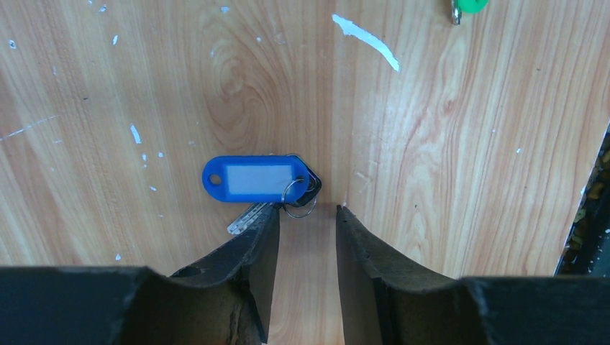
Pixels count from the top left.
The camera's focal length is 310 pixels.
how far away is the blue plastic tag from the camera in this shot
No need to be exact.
5 inches

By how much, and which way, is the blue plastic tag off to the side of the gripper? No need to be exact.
1 inch to the left

